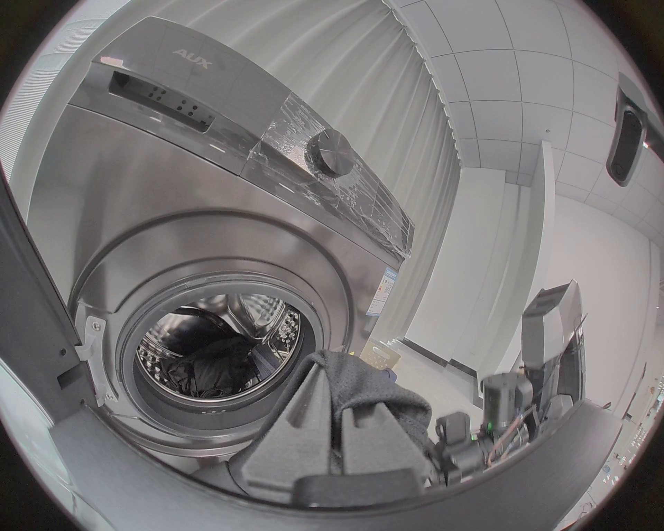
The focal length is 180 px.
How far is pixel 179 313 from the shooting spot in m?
0.379

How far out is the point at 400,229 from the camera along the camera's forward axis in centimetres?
35.0

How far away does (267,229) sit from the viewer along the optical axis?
7.62 inches

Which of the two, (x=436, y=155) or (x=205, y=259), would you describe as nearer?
(x=205, y=259)

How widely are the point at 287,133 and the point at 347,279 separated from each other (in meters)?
0.223

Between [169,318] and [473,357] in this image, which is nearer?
[169,318]

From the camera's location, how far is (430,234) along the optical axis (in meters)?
1.875

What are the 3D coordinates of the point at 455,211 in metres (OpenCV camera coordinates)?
(1.771, -0.783, 2.205)

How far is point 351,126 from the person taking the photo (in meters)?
0.784

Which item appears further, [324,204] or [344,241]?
[344,241]

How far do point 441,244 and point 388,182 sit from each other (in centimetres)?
164.5

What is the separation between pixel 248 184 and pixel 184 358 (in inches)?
20.00

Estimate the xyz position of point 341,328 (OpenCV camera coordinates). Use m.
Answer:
(0.018, 0.122, 0.335)

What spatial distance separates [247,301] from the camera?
1.621ft

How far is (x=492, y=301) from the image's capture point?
5.617 ft

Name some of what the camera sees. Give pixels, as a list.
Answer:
- cloth (366, 386)

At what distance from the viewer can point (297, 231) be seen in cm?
21.2

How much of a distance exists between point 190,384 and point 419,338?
2.486m
